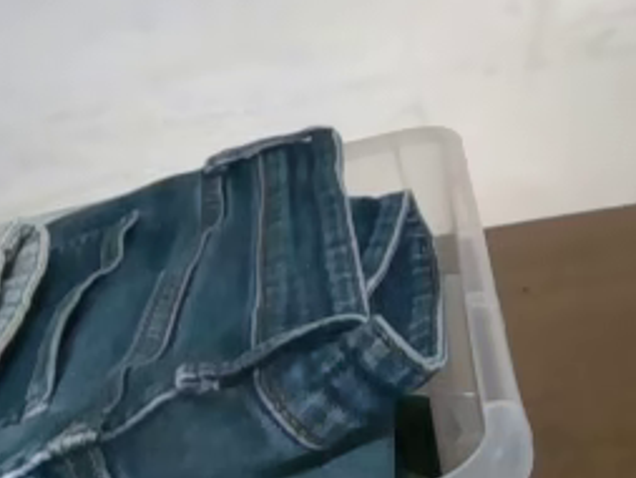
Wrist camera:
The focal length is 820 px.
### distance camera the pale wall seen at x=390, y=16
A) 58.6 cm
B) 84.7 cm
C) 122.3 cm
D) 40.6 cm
A

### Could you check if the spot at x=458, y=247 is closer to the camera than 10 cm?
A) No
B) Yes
A

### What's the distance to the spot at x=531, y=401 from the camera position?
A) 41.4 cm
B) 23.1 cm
A

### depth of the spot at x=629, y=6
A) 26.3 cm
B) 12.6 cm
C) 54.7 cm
C

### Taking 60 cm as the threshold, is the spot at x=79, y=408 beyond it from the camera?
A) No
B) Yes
A

